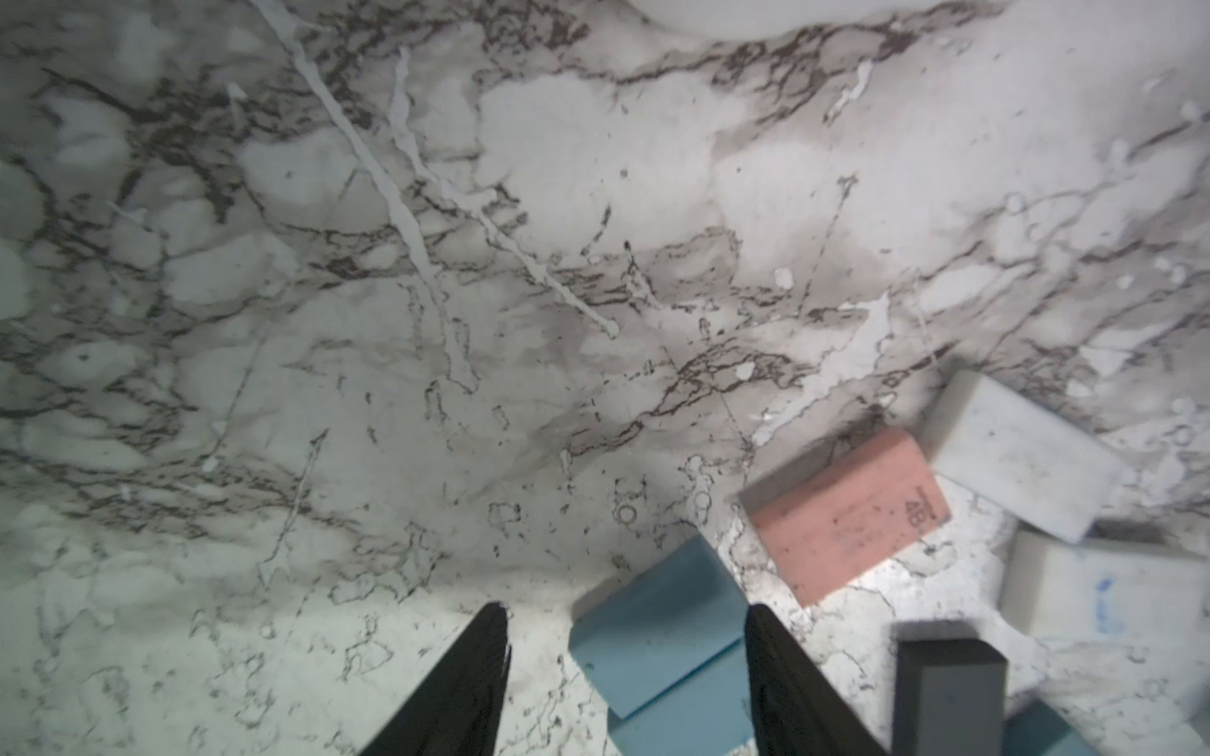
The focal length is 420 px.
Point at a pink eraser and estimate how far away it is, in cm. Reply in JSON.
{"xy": [846, 511], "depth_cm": 10.3}
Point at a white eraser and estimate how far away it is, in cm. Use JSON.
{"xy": [1022, 452], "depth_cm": 10.1}
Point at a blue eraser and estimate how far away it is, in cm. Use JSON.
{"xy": [655, 628], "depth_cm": 10.7}
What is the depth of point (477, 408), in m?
0.105
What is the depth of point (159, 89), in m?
0.094
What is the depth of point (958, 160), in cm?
9.8
